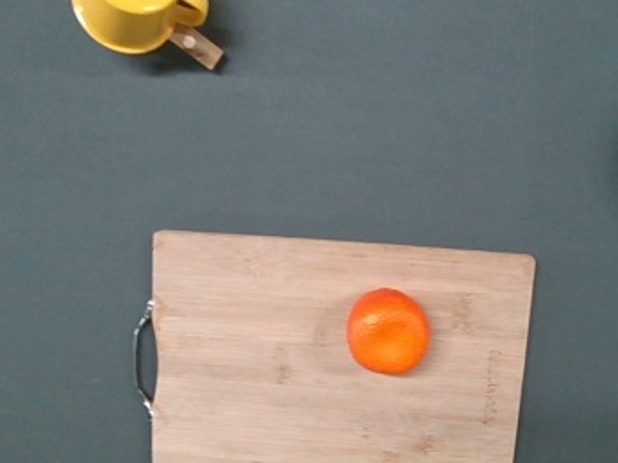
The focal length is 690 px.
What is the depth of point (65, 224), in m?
0.610
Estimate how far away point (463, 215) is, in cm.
59.8
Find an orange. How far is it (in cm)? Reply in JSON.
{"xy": [386, 328], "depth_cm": 54.4}
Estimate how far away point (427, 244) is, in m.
0.604
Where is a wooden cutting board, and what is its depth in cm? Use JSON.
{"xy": [267, 412], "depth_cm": 62.6}
